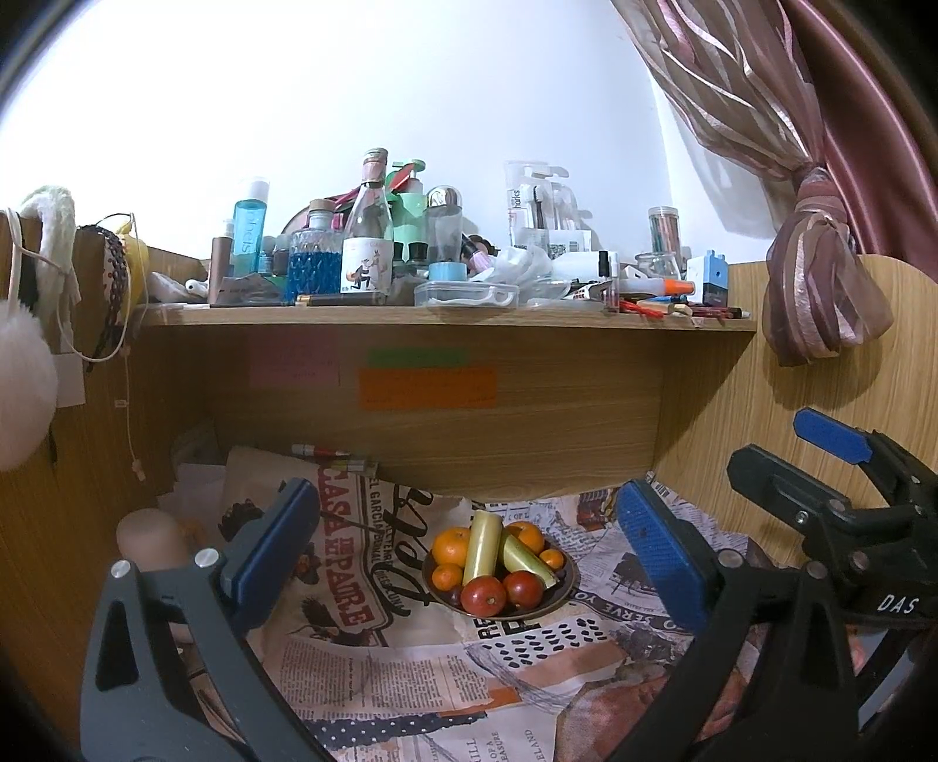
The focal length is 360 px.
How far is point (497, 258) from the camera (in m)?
0.36
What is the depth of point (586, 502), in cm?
59.7
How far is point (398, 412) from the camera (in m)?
0.53
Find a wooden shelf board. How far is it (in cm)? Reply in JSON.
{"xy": [418, 313], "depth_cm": 30.0}
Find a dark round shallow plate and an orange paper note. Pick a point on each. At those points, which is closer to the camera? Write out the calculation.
Dark round shallow plate: at (568, 575), depth: about 39.9 cm
Orange paper note: at (382, 387), depth: about 52.0 cm
Comparison: 39.9 < 52.0
Answer: dark round shallow plate
